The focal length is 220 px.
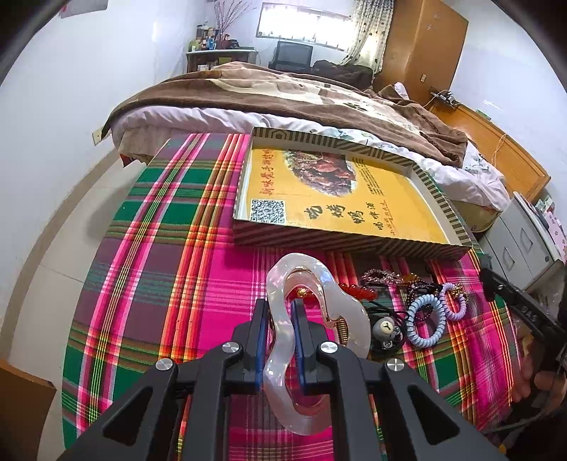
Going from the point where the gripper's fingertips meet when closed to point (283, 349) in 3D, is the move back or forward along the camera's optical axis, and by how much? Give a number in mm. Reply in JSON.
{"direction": "back", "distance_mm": 38}

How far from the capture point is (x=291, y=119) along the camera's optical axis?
594 mm

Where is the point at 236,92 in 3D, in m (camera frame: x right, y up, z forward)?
(-0.181, 0.625, 0.699)

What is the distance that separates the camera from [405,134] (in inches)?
32.23

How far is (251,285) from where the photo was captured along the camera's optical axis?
0.187m

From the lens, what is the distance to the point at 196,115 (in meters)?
0.539

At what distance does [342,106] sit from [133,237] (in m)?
0.997

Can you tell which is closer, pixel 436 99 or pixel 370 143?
pixel 370 143

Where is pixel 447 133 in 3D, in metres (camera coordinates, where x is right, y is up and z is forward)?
(1.088, 0.752, 0.968)

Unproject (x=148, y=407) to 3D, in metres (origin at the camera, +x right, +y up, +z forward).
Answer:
(-0.038, -0.046, 0.042)

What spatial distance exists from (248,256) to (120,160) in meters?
1.569

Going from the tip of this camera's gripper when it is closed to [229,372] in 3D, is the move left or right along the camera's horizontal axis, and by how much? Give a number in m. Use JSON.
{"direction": "left", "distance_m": 0.018}

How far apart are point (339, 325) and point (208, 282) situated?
121 mm

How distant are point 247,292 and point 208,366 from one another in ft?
0.391

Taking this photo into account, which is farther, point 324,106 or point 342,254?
point 324,106

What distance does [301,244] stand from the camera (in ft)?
0.691

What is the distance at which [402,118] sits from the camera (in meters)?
1.180

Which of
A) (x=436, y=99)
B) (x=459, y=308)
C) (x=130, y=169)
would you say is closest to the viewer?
(x=459, y=308)

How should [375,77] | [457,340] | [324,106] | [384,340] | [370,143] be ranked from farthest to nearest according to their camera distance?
[375,77] → [324,106] → [370,143] → [457,340] → [384,340]

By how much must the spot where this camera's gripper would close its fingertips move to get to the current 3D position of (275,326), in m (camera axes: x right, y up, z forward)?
(-0.002, -0.002, -0.032)

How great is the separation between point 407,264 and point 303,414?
21.8 centimetres

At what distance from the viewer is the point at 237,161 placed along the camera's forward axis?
0.311 m

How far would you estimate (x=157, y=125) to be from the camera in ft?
1.734

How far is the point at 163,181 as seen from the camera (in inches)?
10.23

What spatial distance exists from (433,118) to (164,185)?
1775 millimetres

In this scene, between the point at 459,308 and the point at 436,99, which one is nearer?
the point at 459,308

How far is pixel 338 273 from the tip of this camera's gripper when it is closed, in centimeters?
9.8
